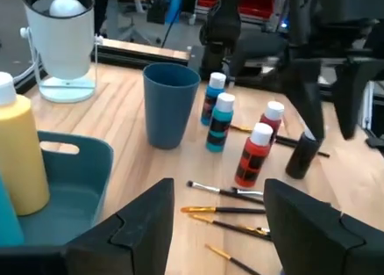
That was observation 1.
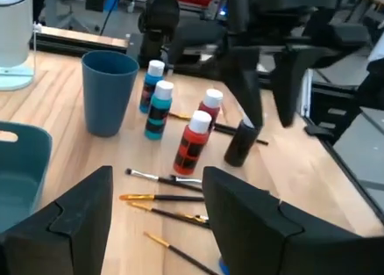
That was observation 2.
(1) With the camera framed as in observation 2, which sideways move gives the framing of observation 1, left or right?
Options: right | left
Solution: left
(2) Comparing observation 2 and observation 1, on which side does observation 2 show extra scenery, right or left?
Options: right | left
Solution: right
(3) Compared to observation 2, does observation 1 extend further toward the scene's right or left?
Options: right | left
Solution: left
